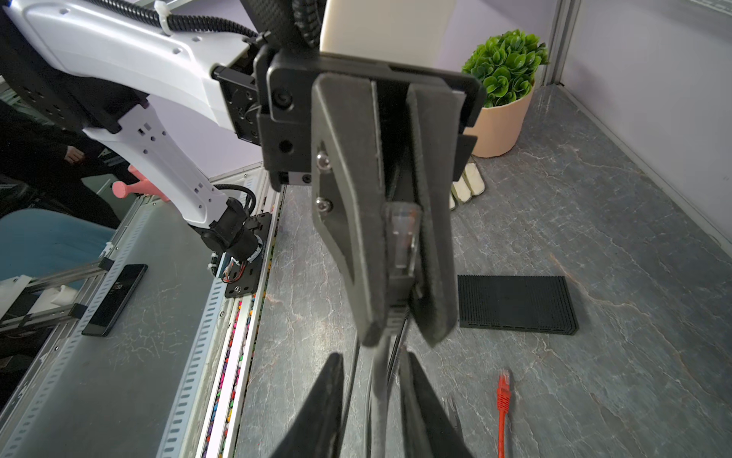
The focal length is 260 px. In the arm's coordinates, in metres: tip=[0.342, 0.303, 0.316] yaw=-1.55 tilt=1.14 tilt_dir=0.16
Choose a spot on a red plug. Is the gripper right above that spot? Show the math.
Red plug: at (504, 380)
Where the gripper would land: (433, 411)
Error right in the image ≈ 0.094 m
Error up in the image ≈ 0.028 m
Image right, in the arm's axes = (cos(yaw), sin(yaw)) = (cos(-1.55), sin(-1.55)) = (0.021, -1.000)
Image up, in the arm's axes = (-sin(yaw), cos(yaw)) = (1.000, 0.021)
Move = error right * image right + error up * image up = 0.094 * (0.021, -1.000) + 0.028 * (1.000, 0.021) = (0.030, -0.093) m
Goal = tip + move = (0.342, 0.303) + (0.030, -0.093) = (0.372, 0.210) m
Length of the move = sqrt(0.030^2 + (-0.093)^2) = 0.098 m
Lined up (within 0.02 m)? 0.098 >= 0.02, so no
